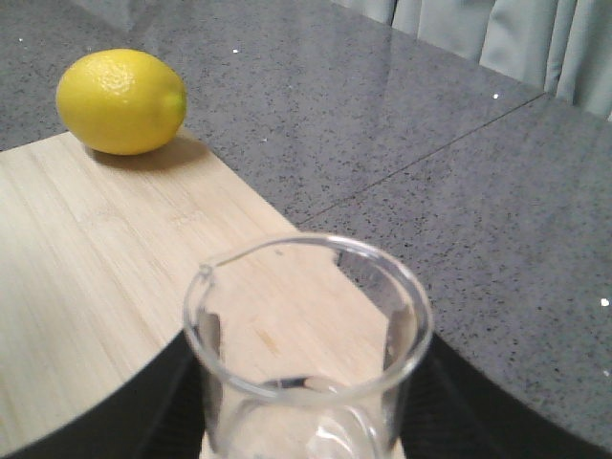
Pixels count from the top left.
(1) Depth reading at the spot at (238, 149)?
Solution: 359 millimetres
(2) Is the spot at (105, 261) nearer the camera than the spot at (417, 425), or is it the reverse?
Solution: the spot at (417, 425)
(3) Let me know the depth of the spot at (93, 16).
Solution: 547 millimetres
(4) the camera and the spot at (251, 326) more than 150 millimetres apart?
Solution: nope
